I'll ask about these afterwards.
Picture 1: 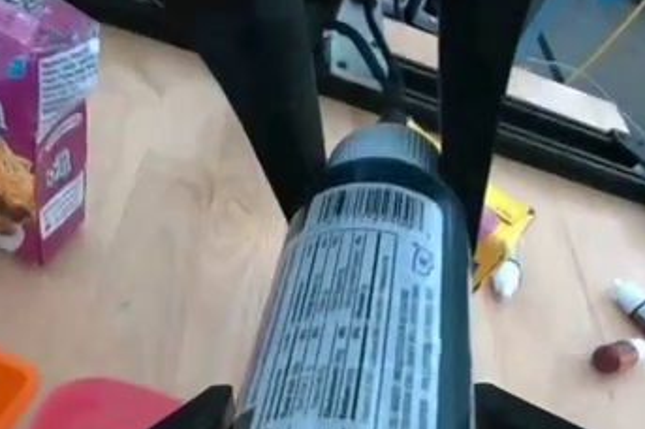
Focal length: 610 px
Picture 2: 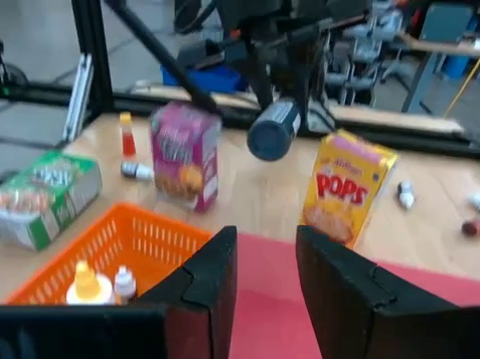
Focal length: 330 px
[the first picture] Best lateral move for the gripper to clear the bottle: left.
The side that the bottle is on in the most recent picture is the left.
